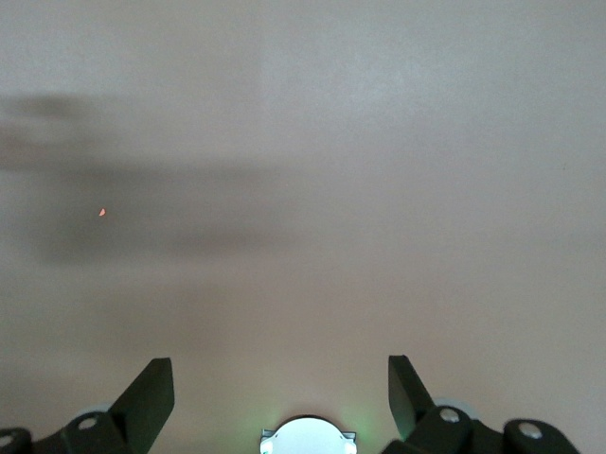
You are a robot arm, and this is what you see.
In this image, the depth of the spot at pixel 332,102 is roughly 21.6 inches.
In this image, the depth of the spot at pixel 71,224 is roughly 23.8 inches.
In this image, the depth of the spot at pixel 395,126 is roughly 21.9 inches.
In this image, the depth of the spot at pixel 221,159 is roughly 22.6 inches.
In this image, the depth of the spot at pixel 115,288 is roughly 25.1 inches.
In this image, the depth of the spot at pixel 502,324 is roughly 25.8 inches.
